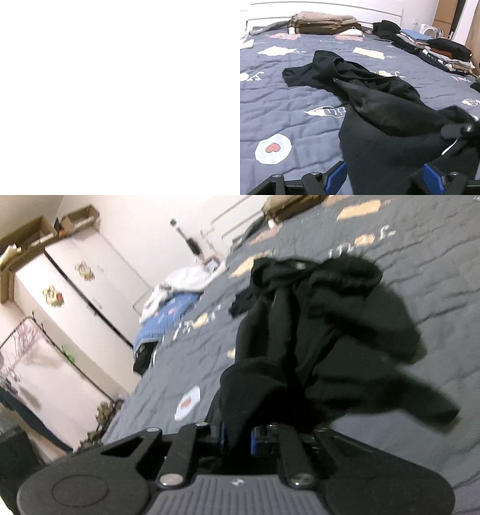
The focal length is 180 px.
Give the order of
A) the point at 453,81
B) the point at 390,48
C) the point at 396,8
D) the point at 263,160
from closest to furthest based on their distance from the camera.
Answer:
the point at 263,160 < the point at 453,81 < the point at 390,48 < the point at 396,8

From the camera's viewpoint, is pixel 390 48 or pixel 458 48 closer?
pixel 458 48

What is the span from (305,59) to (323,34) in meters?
0.81

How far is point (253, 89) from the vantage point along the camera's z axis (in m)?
0.44

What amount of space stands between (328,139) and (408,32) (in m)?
1.32

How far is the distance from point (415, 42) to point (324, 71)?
1.01 m

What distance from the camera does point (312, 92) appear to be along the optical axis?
1.487 feet

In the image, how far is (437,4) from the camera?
2.05 meters

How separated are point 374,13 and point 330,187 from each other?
6.628 feet

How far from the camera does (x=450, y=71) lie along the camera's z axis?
0.99 m

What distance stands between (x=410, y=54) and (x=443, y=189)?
1.30 m

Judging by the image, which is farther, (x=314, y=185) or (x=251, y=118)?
(x=251, y=118)

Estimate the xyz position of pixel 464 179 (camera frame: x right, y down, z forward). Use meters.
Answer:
(0.060, 0.047, 0.082)

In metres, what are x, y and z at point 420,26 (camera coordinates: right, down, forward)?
(0.768, -0.985, 2.155)

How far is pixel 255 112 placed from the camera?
338mm

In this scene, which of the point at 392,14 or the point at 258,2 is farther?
the point at 392,14

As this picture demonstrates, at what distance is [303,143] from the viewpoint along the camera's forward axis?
0.936 feet

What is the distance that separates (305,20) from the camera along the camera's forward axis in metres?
1.34

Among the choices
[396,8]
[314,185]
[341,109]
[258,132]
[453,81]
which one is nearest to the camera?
[314,185]

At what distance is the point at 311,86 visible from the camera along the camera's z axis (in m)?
0.48

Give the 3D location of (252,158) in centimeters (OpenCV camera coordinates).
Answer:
(-17.3, 8.8, 23.1)

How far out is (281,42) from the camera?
1.03 metres

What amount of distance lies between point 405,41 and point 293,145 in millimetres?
1300
